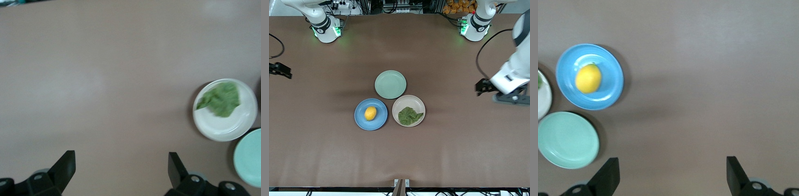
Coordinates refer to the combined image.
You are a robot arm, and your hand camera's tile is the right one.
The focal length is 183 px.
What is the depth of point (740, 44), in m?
0.532
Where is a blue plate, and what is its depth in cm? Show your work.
Pixel: (604, 94)
Endpoints: (562, 54), (617, 99)
Size in the image = sqrt((617 - 562)^2 + (99 - 54)^2) = 71 px
True size: about 20.1 cm
Depth = focal length * true size / size in the image = 183 * 20.1 / 71 = 51.8 cm
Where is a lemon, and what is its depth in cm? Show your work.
Pixel: (588, 78)
Endpoints: (578, 89), (598, 69)
Size in the image = sqrt((598 - 578)^2 + (89 - 69)^2) = 28 px
True size: about 7.9 cm
Depth = focal length * true size / size in the image = 183 * 7.9 / 28 = 51.6 cm
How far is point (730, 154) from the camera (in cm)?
60.4
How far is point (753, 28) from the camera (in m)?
0.523
